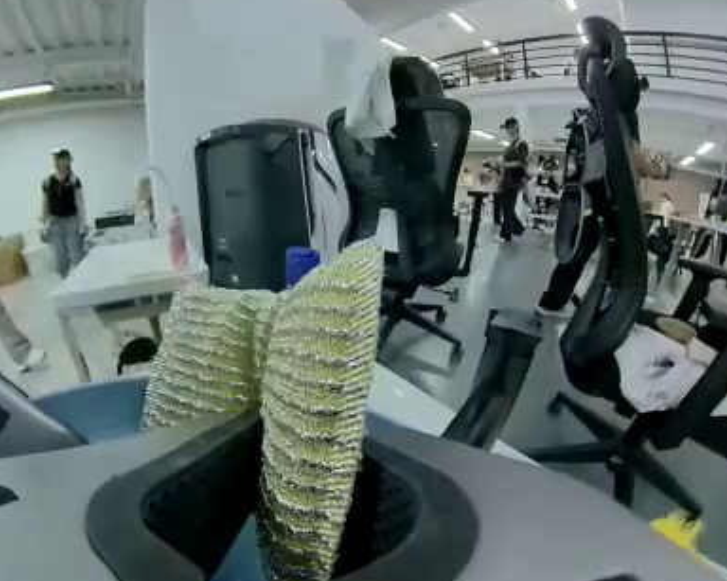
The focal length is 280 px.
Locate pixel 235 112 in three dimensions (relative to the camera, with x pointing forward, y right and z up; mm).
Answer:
(1462, -742, 1120)

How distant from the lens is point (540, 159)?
4667mm

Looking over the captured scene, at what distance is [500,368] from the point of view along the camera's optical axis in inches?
9.03

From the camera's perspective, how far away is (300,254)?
1.193ft

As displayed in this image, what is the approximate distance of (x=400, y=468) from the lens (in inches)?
2.85

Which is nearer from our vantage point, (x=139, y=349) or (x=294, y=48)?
(x=139, y=349)

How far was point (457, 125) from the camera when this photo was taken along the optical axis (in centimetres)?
84.2

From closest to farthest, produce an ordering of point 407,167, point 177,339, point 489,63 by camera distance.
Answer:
point 177,339 < point 407,167 < point 489,63

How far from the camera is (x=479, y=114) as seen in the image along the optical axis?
196.47 inches

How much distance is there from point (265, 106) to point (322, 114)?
50.6 cm

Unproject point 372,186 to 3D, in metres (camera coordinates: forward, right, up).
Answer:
(1.084, 0.043, 0.400)

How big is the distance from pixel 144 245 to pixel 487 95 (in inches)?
242.53

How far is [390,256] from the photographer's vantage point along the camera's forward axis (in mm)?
1098

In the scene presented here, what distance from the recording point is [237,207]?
49.50 inches

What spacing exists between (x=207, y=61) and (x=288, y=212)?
1.109 metres

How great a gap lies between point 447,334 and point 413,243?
474 millimetres

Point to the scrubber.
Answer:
(309, 360)

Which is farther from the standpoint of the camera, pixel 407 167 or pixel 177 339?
pixel 407 167
